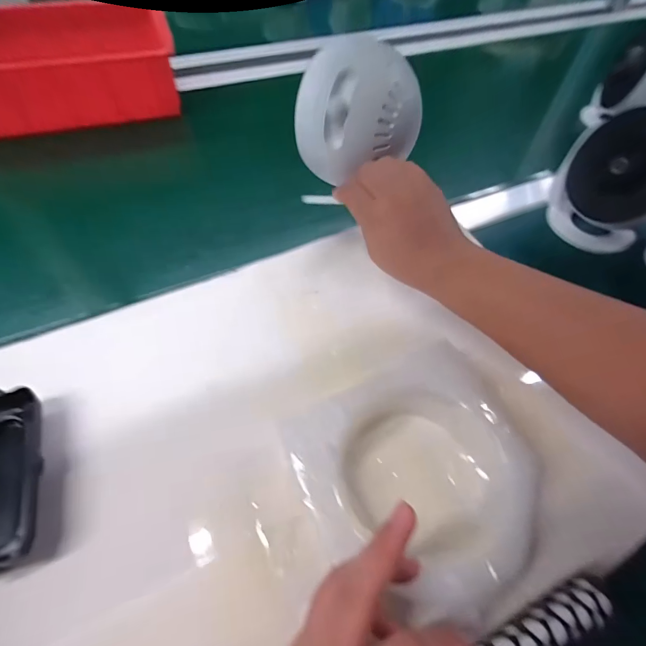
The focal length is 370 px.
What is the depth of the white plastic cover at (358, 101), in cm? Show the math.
Opposite edges: (339, 37), (339, 186)
Real size ~ 12.4 cm
Apparent size = 186 - 37 = 149 px
Depth = focal length * real size / apparent size = 370 * 12.4 / 149 = 30.8 cm
